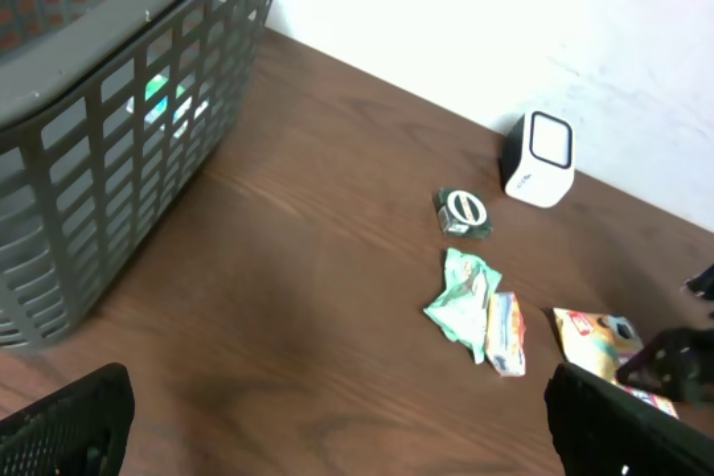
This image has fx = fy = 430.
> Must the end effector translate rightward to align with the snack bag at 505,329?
Yes
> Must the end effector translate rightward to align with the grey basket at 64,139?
No
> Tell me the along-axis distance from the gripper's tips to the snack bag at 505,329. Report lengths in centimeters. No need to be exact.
29
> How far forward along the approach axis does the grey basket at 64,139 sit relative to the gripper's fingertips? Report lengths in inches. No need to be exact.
4
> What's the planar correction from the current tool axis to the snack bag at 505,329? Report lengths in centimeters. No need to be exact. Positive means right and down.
18, 21
